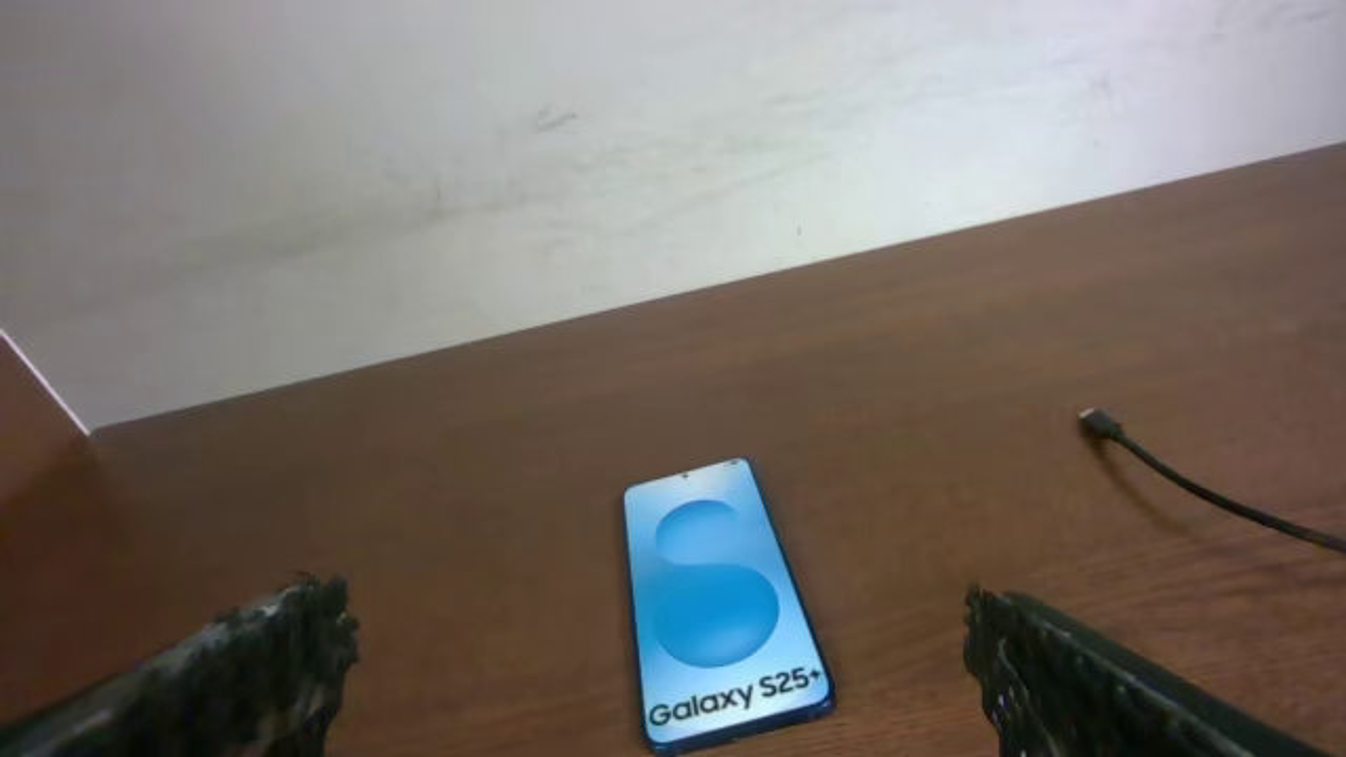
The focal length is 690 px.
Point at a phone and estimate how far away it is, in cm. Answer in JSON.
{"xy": [737, 680], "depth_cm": 27.2}
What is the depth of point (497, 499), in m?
0.415
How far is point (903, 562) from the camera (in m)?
0.307
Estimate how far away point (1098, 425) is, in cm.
35.4
